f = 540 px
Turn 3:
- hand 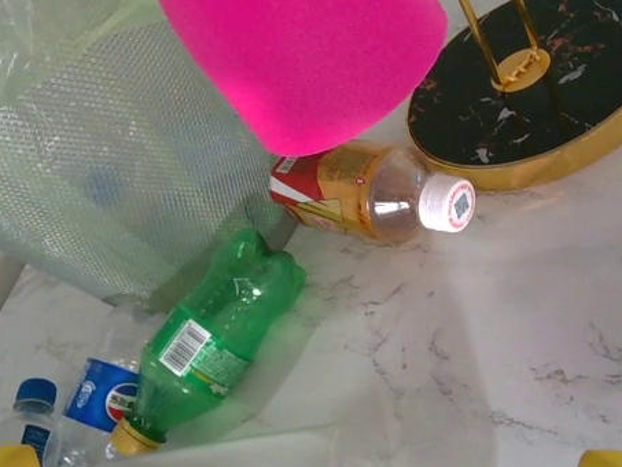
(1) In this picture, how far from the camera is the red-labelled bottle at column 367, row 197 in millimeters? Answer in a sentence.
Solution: The photo places the red-labelled bottle at column 367, row 197 at a depth of 306 mm.
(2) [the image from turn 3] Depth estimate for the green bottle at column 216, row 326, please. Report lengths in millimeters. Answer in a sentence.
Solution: The camera is separated from the green bottle at column 216, row 326 by 323 mm.
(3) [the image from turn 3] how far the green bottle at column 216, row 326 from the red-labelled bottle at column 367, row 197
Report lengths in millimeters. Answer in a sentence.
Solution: Measured point to point, the green bottle at column 216, row 326 and the red-labelled bottle at column 367, row 197 are 118 mm apart.
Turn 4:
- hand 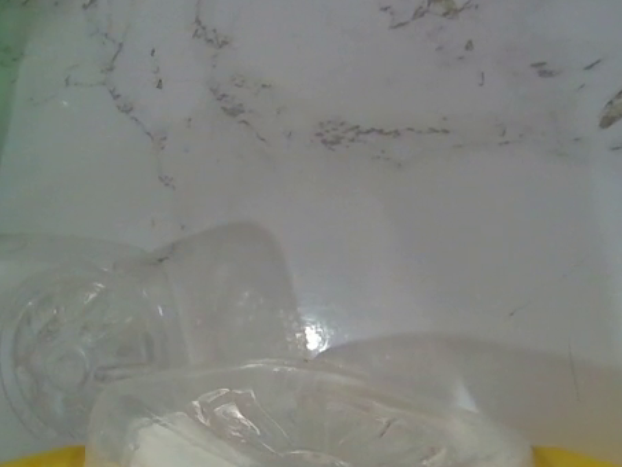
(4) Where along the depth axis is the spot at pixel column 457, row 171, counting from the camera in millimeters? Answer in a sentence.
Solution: Measured from the camera, the spot at pixel column 457, row 171 is 107 mm away.
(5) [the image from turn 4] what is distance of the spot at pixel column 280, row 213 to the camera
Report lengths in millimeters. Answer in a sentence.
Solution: From the lens, the spot at pixel column 280, row 213 is about 128 mm away.
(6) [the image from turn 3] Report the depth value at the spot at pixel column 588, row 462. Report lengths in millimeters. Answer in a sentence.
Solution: The estimated depth of the spot at pixel column 588, row 462 from the camera is 88 mm.
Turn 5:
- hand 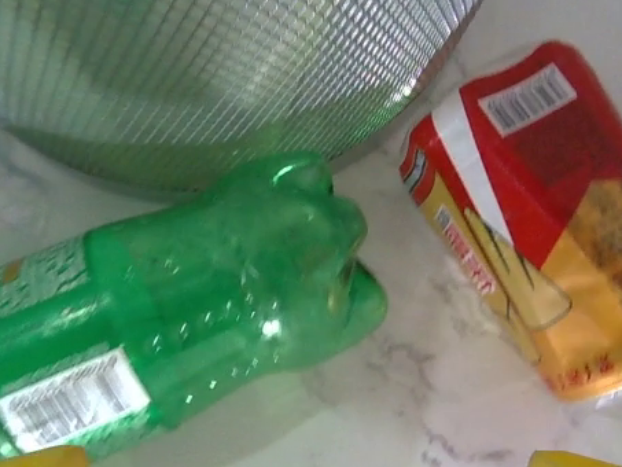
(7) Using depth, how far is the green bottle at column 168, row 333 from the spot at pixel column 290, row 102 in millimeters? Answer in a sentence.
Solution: The spot at pixel column 290, row 102 lies at a distance from the green bottle at column 168, row 333 of about 67 mm.
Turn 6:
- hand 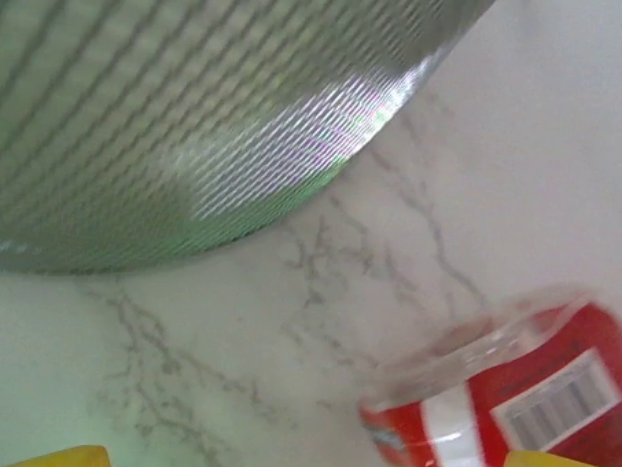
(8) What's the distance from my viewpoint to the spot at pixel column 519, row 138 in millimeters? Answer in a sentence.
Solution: The range from the camera to the spot at pixel column 519, row 138 is 185 mm.
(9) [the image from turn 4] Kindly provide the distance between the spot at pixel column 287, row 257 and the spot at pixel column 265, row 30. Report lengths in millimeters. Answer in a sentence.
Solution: The distance separating the spot at pixel column 287, row 257 and the spot at pixel column 265, row 30 is roughly 56 mm.
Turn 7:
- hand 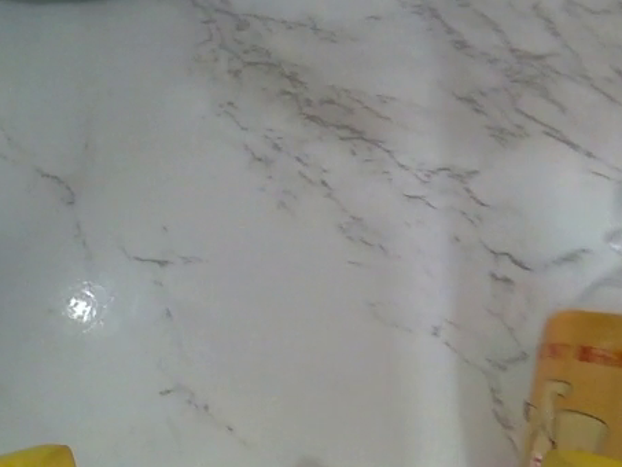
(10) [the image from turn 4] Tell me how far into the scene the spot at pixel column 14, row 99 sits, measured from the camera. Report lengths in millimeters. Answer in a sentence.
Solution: In camera coordinates, the spot at pixel column 14, row 99 has a depth of 189 mm.
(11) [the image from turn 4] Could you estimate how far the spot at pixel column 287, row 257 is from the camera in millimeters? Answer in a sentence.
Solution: The z-distance from the camera to the spot at pixel column 287, row 257 is 125 mm.
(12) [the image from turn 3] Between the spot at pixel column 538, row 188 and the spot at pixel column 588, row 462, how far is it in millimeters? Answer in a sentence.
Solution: A string stretched from the spot at pixel column 588, row 462 to the spot at pixel column 538, row 188 would measure 240 mm.
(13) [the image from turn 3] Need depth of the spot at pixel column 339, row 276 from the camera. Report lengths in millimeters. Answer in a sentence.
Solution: Relative to the camera, the spot at pixel column 339, row 276 sits at a depth of 356 mm.
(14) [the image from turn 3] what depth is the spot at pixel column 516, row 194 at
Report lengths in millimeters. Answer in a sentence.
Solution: The spot at pixel column 516, row 194 lies at roughly 311 mm from the camera.
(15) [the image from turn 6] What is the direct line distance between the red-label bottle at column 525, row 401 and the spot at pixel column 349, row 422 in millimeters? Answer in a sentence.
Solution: Going straight from the red-label bottle at column 525, row 401 to the spot at pixel column 349, row 422 covers 62 mm.
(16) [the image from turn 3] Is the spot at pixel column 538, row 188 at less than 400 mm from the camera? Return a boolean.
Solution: true
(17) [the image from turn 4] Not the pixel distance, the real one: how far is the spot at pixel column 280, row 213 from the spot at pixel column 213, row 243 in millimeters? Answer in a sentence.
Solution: The estimated distance from the spot at pixel column 213, row 243 to the spot at pixel column 280, row 213 is 22 mm.
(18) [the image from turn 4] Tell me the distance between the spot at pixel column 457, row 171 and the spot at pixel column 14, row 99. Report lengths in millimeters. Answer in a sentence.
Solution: The distance separating the spot at pixel column 457, row 171 and the spot at pixel column 14, row 99 is roughly 159 mm.
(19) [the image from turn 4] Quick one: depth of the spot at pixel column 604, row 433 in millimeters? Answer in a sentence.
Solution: From the lens, the spot at pixel column 604, row 433 is about 90 mm away.
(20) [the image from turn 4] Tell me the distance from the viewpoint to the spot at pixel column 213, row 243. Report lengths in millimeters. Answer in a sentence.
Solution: Seen from the camera, the spot at pixel column 213, row 243 lies at a depth of 137 mm.
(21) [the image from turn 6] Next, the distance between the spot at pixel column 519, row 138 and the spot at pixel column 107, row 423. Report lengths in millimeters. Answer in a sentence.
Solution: The real-world distance between the spot at pixel column 519, row 138 and the spot at pixel column 107, row 423 is approximately 156 mm.
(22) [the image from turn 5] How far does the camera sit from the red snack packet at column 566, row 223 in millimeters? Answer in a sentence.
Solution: The camera is separated from the red snack packet at column 566, row 223 by 138 mm.
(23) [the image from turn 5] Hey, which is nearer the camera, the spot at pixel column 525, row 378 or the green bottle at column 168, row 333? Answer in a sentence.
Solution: For the spot at pixel column 525, row 378 versus the green bottle at column 168, row 333, closer to the camera is the green bottle at column 168, row 333.
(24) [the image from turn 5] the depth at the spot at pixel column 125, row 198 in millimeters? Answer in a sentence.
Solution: The photo places the spot at pixel column 125, row 198 at a depth of 201 mm.
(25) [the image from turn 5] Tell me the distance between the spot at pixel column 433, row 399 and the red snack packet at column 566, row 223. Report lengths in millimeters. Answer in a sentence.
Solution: The spot at pixel column 433, row 399 and the red snack packet at column 566, row 223 sit about 75 mm from each other.
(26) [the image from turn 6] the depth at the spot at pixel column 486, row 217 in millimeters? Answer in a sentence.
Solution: Seen from the camera, the spot at pixel column 486, row 217 lies at a depth of 175 mm.
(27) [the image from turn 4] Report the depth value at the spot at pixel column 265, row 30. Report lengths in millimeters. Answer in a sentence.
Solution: From the lens, the spot at pixel column 265, row 30 is about 135 mm away.
